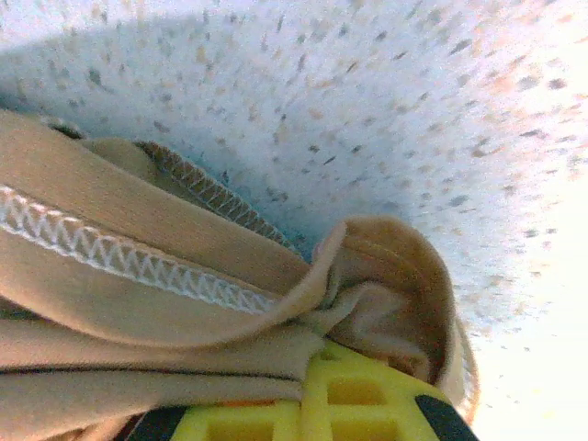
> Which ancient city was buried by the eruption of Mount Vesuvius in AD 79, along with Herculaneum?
The Roman city of Pompeii was buried in that eruption.
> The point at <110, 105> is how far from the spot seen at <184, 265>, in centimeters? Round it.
5
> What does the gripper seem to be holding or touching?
A piece of tan fabric
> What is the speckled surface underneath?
The tan fabric and the yellow gripper
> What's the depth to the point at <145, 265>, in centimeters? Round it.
6
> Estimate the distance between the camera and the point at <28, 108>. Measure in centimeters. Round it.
10
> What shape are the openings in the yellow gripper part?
They look roughly rectangular, with slightly rounded corners.
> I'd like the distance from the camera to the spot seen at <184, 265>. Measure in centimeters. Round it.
7
